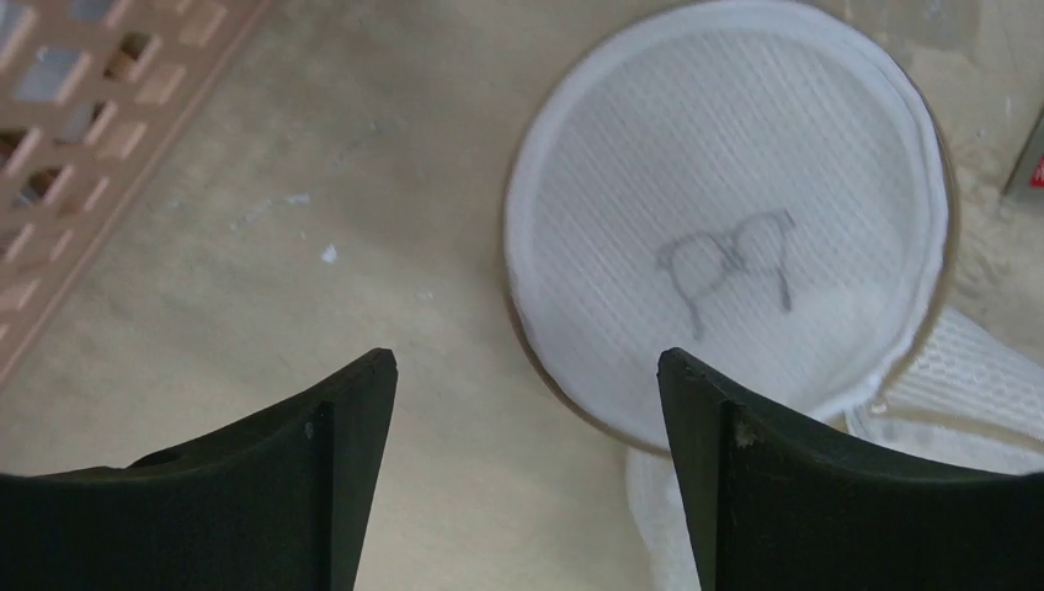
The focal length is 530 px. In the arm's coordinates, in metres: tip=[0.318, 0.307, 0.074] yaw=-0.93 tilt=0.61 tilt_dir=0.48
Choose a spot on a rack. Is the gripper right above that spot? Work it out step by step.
Rack: at (74, 160)
Spot straight below the gripper: (511, 301)
Offset right in the picture ≈ -0.115 m
Offset up in the picture ≈ 0.055 m
Picture right, in the arm's axes = (cos(yaw), sin(yaw)) = (cos(-0.93), sin(-0.93)) = (0.598, -0.802)
Picture up, in the arm's axes = (-sin(yaw), cos(yaw)) = (0.802, 0.598)
Move = offset right × picture right + offset up × picture up = -0.115 × (0.598, -0.802) + 0.055 × (0.802, 0.598) = (-0.025, 0.125) m
Goal = tip + move = (0.318, 0.307) + (-0.025, 0.125) = (0.293, 0.432) m
Distance to move = √((-0.025)² + 0.125²) = 0.127 m
Lined up (within 0.02 m)? 0.127 ≥ 0.02, so no
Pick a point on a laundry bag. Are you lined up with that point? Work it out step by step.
Laundry bag: at (726, 209)
Spot straight below the gripper: (511, 301)
Offset right in the picture ≈ 0.082 m
Offset up in the picture ≈ 0.033 m
Picture right, in the arm's axes = (cos(yaw), sin(yaw)) = (cos(-0.93), sin(-0.93)) = (0.598, -0.802)
Picture up, in the arm's axes = (-sin(yaw), cos(yaw)) = (0.802, 0.598)
Move = offset right × picture right + offset up × picture up = 0.082 × (0.598, -0.802) + 0.033 × (0.802, 0.598) = (0.076, -0.046) m
Goal = tip + move = (0.318, 0.307) + (0.076, -0.046) = (0.394, 0.261) m
Distance to move = √(0.076² + (-0.046)²) = 0.089 m
Lined up (within 0.02 m)? 0.089 ≥ 0.02, so no
